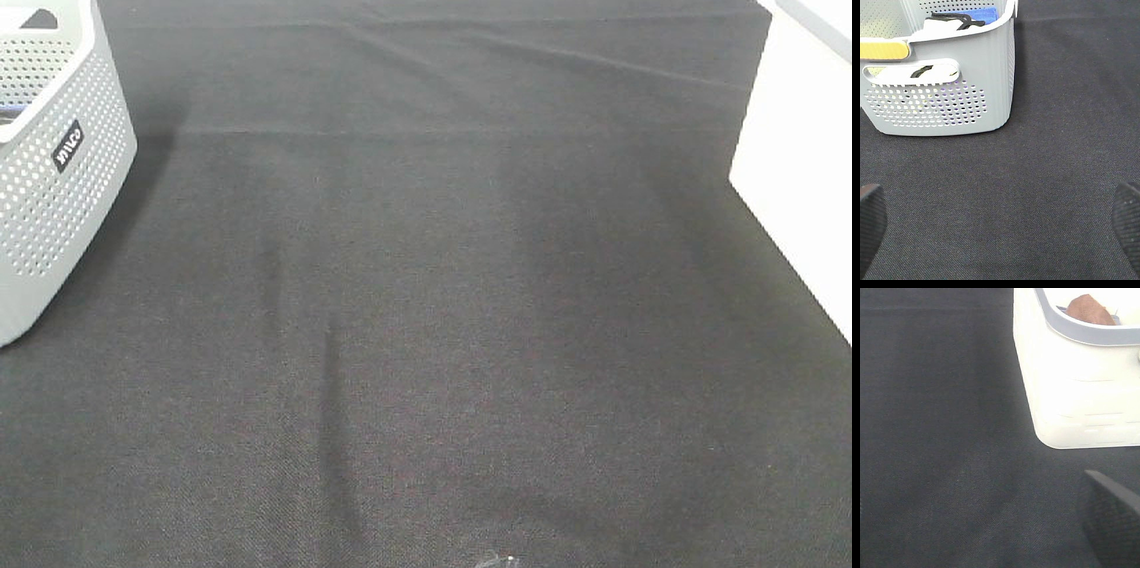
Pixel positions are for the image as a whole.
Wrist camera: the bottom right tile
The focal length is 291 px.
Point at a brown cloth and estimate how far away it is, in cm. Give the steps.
Pixel: (1090, 310)
Edges: (1072, 301), (1116, 323)
Size in pixels = √((1116 - 1072)² + (323 - 301)²) = 49 px
Actual size ≈ 8.0 cm
Distance = focal length · actual size / size in pixels = 291 · 8.0 / 49 = 47.5 cm
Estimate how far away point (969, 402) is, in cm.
48.5
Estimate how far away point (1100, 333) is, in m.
0.26
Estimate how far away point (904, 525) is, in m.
0.36
